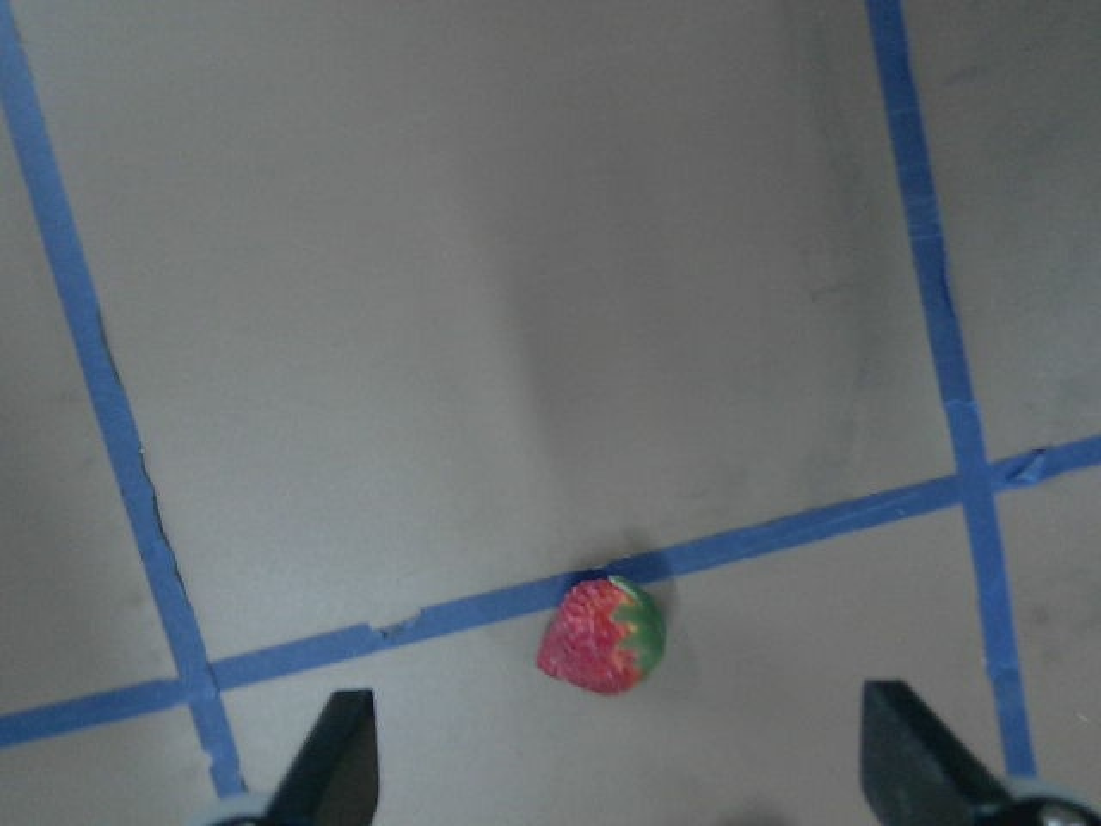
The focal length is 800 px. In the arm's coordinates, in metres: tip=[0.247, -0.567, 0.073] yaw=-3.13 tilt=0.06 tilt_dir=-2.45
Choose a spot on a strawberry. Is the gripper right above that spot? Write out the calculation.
Strawberry: at (602, 635)
Where the gripper would land: (589, 609)
Offset right in the image ≈ 0.003 m
Offset up in the image ≈ -0.006 m
Image right, in the arm's axes = (cos(yaw), sin(yaw)) = (cos(-3.13), sin(-3.13)) = (-1.000, -0.012)
Image up, in the arm's axes = (-sin(yaw), cos(yaw)) = (0.012, -1.000)
Move = offset right * image right + offset up * image up = 0.003 * (-1.000, -0.012) + (-0.006) * (0.012, -1.000) = (-0.003, 0.006) m
Target = tip + move = (0.247, -0.567) + (-0.003, 0.006) = (0.244, -0.561) m
Distance to move = sqrt((-0.003)^2 + 0.006^2) = 0.007 m
Lined up (within 0.02 m)? 0.007 < 0.02, so yes
